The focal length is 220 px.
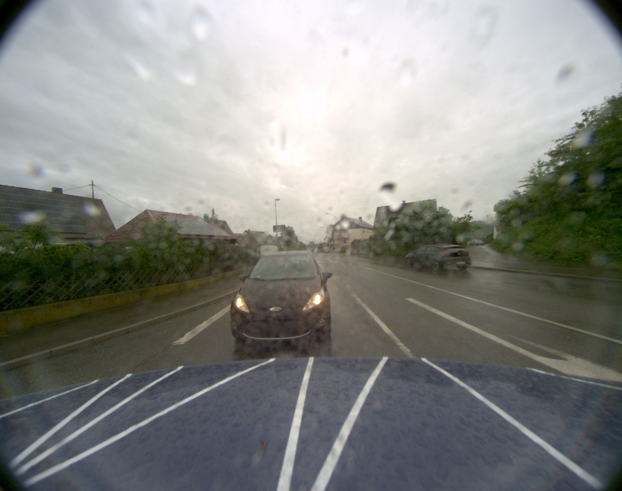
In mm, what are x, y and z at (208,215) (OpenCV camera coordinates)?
(-23962, -7555, 50458)

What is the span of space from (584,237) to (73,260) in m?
20.9

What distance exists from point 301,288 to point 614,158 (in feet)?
51.2

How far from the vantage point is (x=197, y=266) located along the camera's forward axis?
31.0ft

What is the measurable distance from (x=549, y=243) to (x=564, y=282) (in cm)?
624

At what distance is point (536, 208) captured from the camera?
18.2m

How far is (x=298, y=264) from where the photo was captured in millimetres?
4828

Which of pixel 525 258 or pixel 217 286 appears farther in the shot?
pixel 525 258

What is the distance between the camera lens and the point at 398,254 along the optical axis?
78.9 feet

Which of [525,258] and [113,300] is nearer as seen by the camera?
[113,300]

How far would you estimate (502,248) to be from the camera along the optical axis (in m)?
18.4

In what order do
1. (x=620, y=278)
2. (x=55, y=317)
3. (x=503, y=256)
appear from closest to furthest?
(x=55, y=317) → (x=620, y=278) → (x=503, y=256)

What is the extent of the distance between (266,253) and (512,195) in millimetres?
33027

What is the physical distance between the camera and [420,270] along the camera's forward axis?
13.2 meters

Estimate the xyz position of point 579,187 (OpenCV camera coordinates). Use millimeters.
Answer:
(15554, -3500, 12720)

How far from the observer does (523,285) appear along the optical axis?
8004 mm

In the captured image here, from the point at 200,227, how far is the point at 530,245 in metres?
24.7

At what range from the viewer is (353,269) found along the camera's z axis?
49.0 feet

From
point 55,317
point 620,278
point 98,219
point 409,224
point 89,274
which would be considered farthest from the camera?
point 98,219

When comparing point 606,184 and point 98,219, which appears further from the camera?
point 98,219

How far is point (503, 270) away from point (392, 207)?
1251 inches

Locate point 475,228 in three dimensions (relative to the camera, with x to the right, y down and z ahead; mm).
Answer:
(27929, -3388, 37284)

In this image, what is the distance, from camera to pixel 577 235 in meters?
11.9
